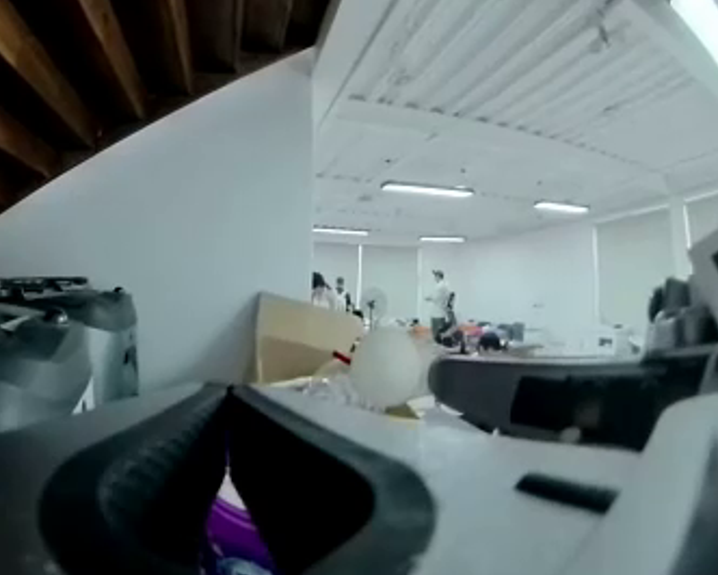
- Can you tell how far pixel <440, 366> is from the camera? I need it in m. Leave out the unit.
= 0.187
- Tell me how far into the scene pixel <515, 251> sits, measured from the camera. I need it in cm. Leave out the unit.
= 650.1
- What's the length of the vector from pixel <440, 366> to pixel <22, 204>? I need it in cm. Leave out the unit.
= 180.5
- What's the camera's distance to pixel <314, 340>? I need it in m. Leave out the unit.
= 1.487
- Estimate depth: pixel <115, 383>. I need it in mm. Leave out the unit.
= 859
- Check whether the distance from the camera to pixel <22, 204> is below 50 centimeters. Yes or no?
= No
